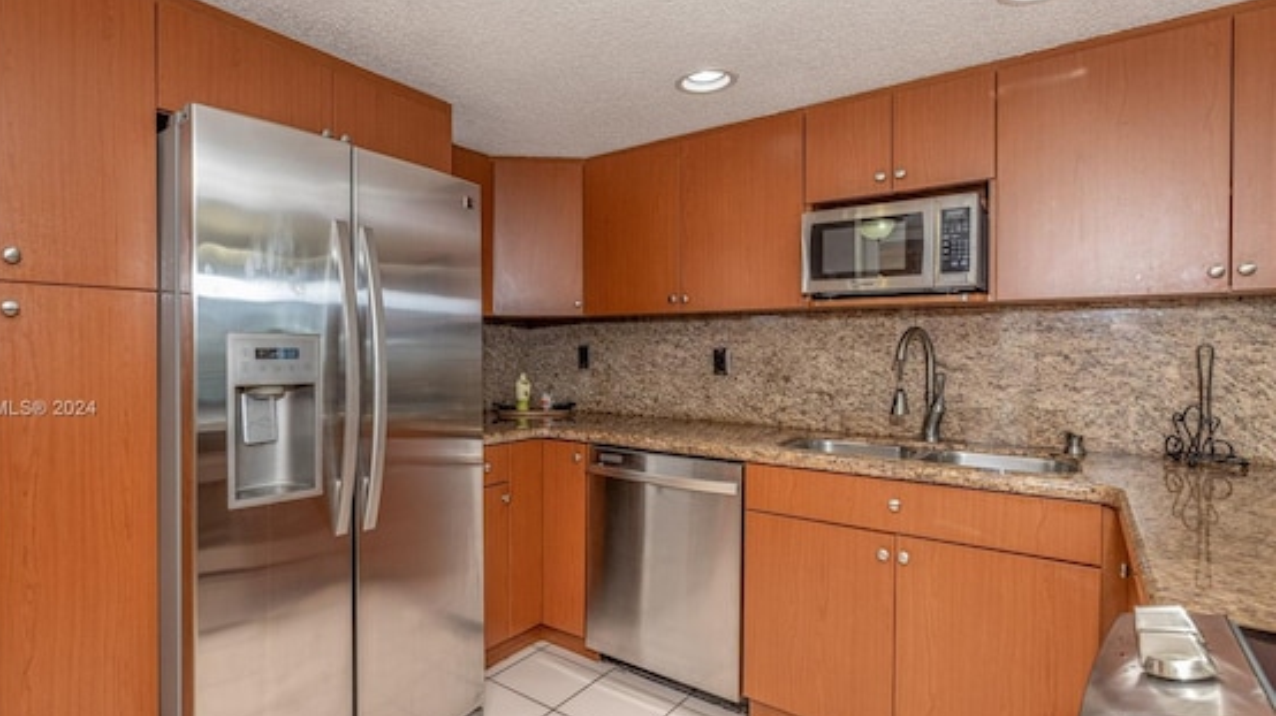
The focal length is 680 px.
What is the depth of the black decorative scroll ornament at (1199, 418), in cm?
200.6
